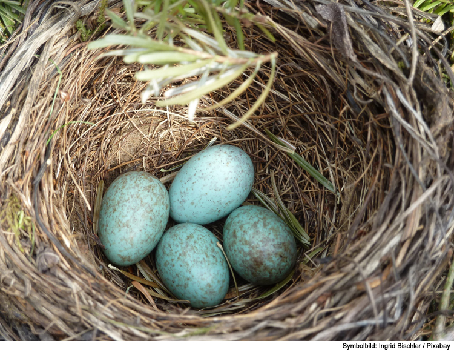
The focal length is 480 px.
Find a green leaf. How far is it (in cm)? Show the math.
Location: (202, 90)
Opposite edges: (160, 106), (247, 66)
Span in the image = √((247 − 160)² + (106 − 66)²) = 96 px
Real span ≈ 2.1 cm
Distance = focal length × real span ÷ span in the image = 480 × 2.1 ÷ 96 = 10.5 cm
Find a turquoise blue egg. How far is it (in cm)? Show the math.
Location: (133, 217)
Opposite edges: (118, 263), (146, 172)
Span in the image = √((146 − 118)² + (263 − 172)²) = 95 px
Real span ≈ 2.9 cm
Distance = focal length × real span ÷ span in the image = 480 × 2.9 ÷ 95 = 14.7 cm
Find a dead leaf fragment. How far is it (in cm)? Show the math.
Location: (338, 28)
Opposite edges: (327, 5), (353, 60)
Span in the image = √((353 − 327)² + (60 − 5)²) = 61 px
Real span ≈ 1.7 cm
Distance = focal length × real span ÷ span in the image = 480 × 1.7 ÷ 61 = 13.4 cm
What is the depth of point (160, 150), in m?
0.173
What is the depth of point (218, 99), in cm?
16.9
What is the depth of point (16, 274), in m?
0.122
